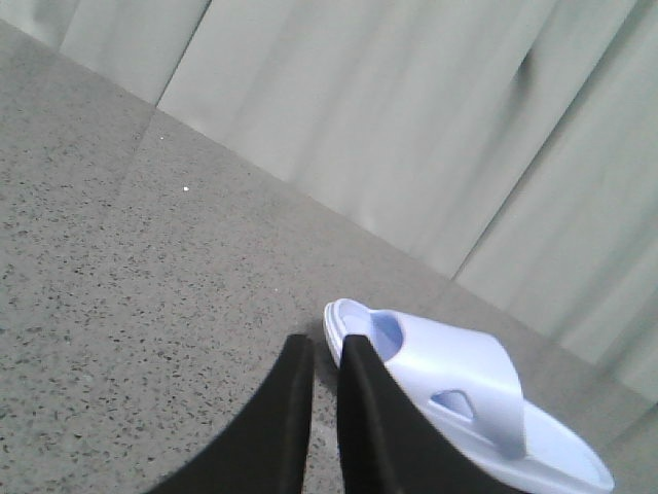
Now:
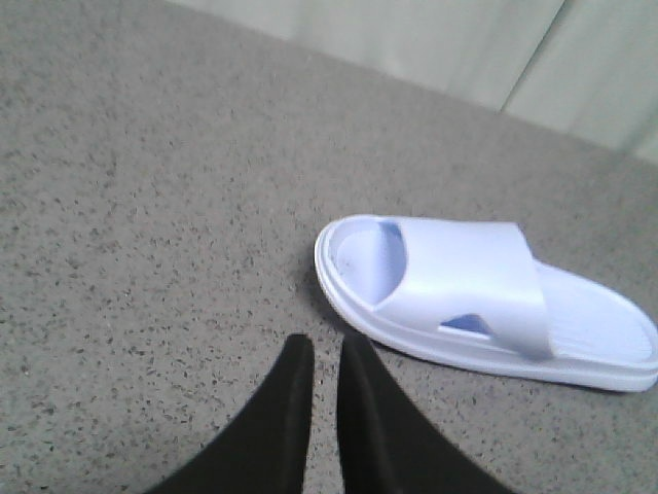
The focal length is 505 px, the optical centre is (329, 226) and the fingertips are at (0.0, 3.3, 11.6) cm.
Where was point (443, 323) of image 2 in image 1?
[433, 396]
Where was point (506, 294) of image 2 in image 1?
[488, 379]
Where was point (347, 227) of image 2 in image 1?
[348, 306]
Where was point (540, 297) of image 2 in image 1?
[519, 391]
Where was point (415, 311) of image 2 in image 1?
[408, 380]
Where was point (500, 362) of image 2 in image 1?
[478, 453]
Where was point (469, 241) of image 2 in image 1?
[454, 337]
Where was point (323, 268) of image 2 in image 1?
[332, 323]
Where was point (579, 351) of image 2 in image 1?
[544, 460]
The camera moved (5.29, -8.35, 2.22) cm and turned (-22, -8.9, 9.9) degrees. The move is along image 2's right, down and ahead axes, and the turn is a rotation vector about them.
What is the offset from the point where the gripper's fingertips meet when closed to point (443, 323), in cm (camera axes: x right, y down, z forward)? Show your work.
Match in image 1: (433, 396)
Lens distortion: small
With the camera's turn undone = (433, 396) rotated by (22, 8.9, -9.9) degrees = (523, 173)
Disparity in y = 173 - 323 = -150 px
Pixels from centre = 173 - 226 = -53 px
Depth = (focal length * move down - pixels from centre * move ahead) / disparity = (505 * (-8.35) - (-53) * 2.22) / (-150) = (-4216.75 - (-117.66)) / (-150) = -4099.09 / (-150) = 27.3 cm
Right of the camera = (x - centre x) * depth / focal length = (443 - 329) * 27.3 / 505 = 6.2 cm
Down from the camera = (y - centre y) * depth / focal length = (323 - 226) * 27.3 / 505 = 5.2 cm
From the fingertips = (right, down, depth) - fingertips = (6.2, 5.2, 27.3) - (0.0, 3.3, 11.6) = (6.2, 1.9, 15.7) cm
Between the fingers? no
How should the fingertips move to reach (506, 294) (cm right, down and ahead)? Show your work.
Match in image 1: (488, 379)
Lens distortion: small
With the camera's turn undone = (488, 379) rotated by (22, 8.9, -9.9) degrees = (582, 147)
Disparity in y = 147 - 294 = -147 px
Pixels from centre = 147 - 226 = -79 px
Depth = (focal length * move down - pixels from centre * move ahead) / disparity = (505 * (-8.35) - (-79) * 2.22) / (-147) = (-4216.75 - (-175.38)) / (-147) = -4041.37 / (-147) = 27.5 cm
Right of the camera = (x - centre x) * depth / focal length = (506 - 329) * 27.5 / 505 = 9.6 cm
Down from the camera = (y - centre y) * depth / focal length = (294 - 226) * 27.5 / 505 = 3.7 cm
From the fingertips = (right, down, depth) - fingertips = (9.6, 3.7, 27.5) - (0.0, 3.3, 11.6) = (9.6, 0.4, 15.9) cm
Between the fingers? no
